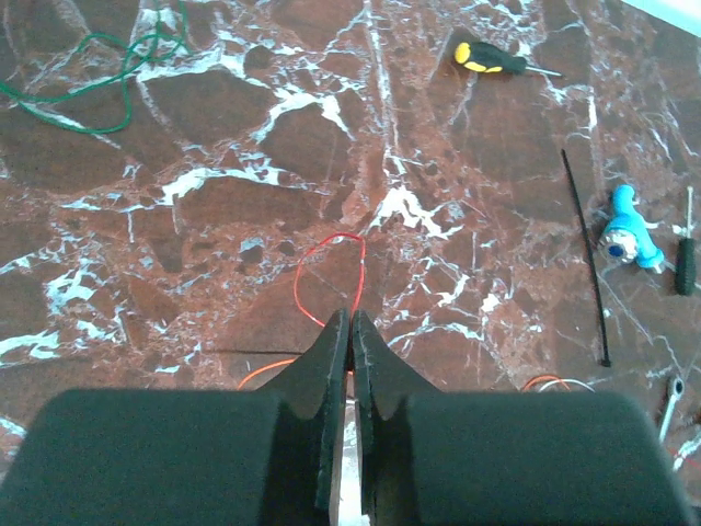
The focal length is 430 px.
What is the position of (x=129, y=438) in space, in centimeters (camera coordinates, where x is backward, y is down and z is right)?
(-3.4, 1.4, -1.8)

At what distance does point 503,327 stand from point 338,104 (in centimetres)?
25.5

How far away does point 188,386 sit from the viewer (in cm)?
29.2

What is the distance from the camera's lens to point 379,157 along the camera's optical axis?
1.196ft

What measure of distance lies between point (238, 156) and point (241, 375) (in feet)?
0.522

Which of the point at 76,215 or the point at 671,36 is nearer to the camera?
the point at 76,215

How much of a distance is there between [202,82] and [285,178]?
0.291ft

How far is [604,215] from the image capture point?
0.486 m

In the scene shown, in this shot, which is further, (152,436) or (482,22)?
(482,22)

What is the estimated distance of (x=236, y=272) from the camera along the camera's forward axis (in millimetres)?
309

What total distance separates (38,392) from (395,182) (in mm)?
294

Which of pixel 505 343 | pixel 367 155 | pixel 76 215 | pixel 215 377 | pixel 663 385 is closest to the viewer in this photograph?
pixel 76 215

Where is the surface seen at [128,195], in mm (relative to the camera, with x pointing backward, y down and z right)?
(-282, -46, -148)

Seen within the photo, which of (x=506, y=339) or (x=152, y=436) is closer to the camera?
(x=152, y=436)

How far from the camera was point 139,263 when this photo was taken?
283mm

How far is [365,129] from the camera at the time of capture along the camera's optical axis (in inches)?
14.18

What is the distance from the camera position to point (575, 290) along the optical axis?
0.458 m

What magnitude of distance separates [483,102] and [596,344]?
0.288 meters

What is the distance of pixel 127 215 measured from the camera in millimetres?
281

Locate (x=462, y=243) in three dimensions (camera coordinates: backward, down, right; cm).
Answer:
(-39.7, -1.9, 10.3)

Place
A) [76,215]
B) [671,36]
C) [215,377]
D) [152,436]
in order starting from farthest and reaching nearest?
[671,36] → [215,377] → [76,215] → [152,436]

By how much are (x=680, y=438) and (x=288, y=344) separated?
1.702 ft

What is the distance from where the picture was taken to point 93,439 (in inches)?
1.34
